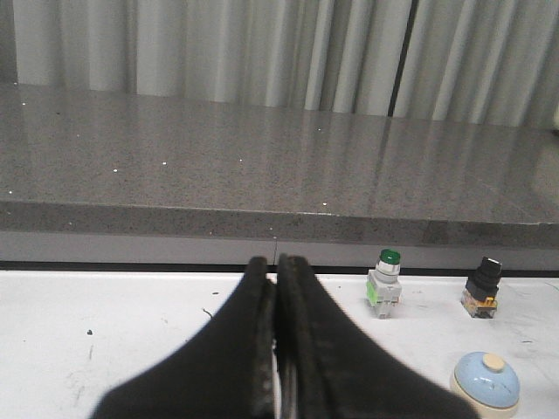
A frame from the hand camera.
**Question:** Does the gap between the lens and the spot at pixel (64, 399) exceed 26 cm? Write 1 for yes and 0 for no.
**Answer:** 1

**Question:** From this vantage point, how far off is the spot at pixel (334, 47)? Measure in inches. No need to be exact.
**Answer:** Its depth is about 45 in.

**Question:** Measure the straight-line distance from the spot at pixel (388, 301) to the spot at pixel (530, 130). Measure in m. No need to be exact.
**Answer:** Close to 0.95 m.

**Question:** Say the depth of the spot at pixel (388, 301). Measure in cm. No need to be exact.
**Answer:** I'd estimate 52 cm.

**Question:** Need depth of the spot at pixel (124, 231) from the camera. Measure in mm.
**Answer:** About 539 mm from the camera.

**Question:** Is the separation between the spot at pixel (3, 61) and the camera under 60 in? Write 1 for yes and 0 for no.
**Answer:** 1

